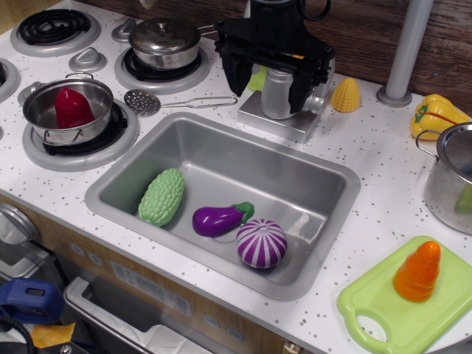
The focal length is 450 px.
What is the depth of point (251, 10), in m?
0.329
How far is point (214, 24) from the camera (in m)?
0.365
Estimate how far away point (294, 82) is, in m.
0.361
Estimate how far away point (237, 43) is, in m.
0.373
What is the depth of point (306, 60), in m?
0.353
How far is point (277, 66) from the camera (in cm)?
36.9
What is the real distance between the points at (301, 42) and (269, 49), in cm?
2.5
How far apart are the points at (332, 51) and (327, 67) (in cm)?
1.4
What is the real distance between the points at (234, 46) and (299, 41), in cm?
5.6
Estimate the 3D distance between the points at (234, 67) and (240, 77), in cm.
1.8
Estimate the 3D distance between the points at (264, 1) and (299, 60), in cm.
7.0
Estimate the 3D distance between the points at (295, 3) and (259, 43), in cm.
4.0
